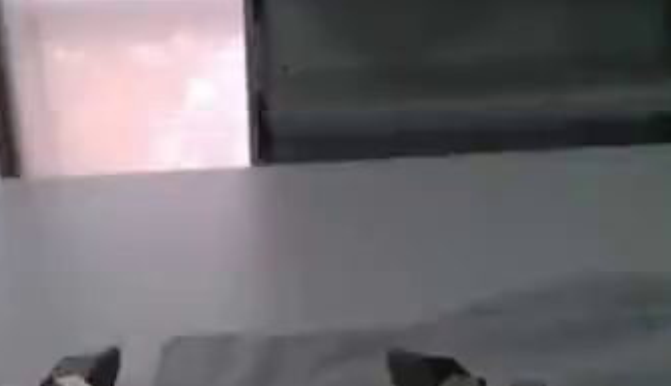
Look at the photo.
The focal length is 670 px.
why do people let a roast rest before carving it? resting lets the juices settle back into the meat so less runs out when you cut it.
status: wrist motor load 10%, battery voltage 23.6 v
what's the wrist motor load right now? the wrist motor load is 10%.
Checking: how far is the surface at (161, 117) from the grey fabric @ (455, 334) in metres? A rough figure will do. Number only. 1.5
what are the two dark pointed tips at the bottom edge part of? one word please gripper
How far is the grey fabric @ (455, 334) from where the picture was taken in metres? A rough figure will do. Number only. 0.3
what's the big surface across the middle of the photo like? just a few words plain, smooth and pale grey
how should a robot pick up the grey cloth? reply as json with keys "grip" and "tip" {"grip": "pinch a loose fold or edge", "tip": "lift slowly so it doesn't snag or slip"}
